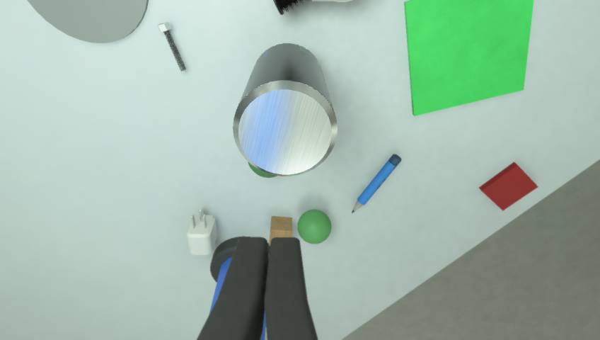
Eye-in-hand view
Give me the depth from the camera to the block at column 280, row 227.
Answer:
374 millimetres
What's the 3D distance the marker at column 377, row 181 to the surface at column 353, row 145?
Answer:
50 millimetres
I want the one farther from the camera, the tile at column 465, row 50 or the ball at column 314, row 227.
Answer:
the ball
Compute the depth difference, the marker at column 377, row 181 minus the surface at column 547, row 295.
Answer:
-1167 millimetres
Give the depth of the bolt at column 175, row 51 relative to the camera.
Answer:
282 millimetres
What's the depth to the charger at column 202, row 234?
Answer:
357 millimetres
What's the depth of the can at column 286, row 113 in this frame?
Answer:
193 millimetres
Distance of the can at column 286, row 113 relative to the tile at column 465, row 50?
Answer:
197 millimetres
